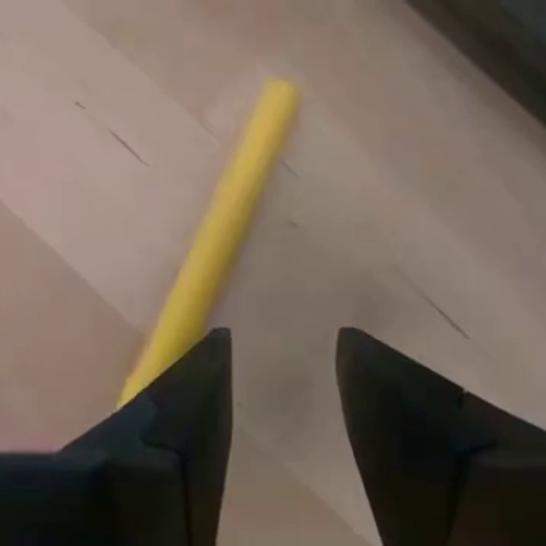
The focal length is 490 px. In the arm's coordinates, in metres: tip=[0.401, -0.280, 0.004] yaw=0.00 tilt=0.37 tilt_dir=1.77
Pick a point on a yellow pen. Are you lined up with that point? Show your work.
Yellow pen: at (208, 241)
Going straight down, the gripper lands at: (278, 350)
Error right in the image: about -0.017 m
Error up in the image: about 0.026 m
Image right, in the arm's axes = (cos(yaw), sin(yaw)) = (cos(0.00), sin(0.00)) = (1.000, 0.000)
Image up, in the arm's axes = (-sin(yaw), cos(yaw)) = (0.000, 1.000)
Move = error right * image right + error up * image up = -0.017 * (1.000, 0.000) + 0.026 * (0.000, 1.000) = (-0.017, 0.026) m
New position = tip + move = (0.401, -0.280) + (-0.017, 0.026) = (0.384, -0.254) m
Length of the move = sqrt((-0.017)^2 + 0.026^2) = 0.031 m
Lined up (within 0.02 m)? 0.031 >= 0.02, so no
